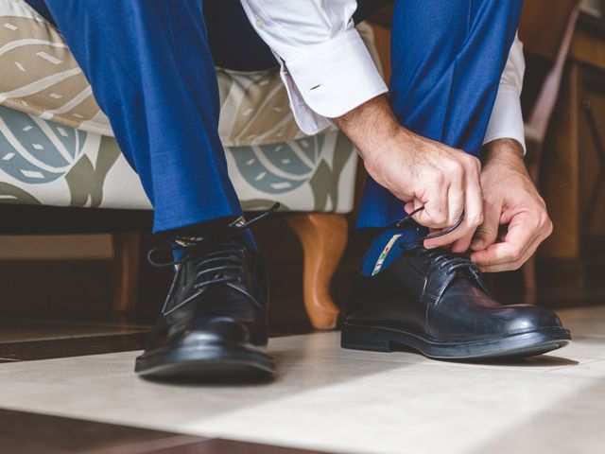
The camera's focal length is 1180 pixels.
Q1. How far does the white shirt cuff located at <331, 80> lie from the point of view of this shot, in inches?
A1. Roughly 55.9 in

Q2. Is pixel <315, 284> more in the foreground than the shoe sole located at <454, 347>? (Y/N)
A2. N

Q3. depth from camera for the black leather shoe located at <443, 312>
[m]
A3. Roughly 1.426 m

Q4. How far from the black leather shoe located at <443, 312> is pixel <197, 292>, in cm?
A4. Roughly 32.0 cm

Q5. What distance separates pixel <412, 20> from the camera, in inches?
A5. Roughly 61.5 in

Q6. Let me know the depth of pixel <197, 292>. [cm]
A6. Roughly 128.7 cm

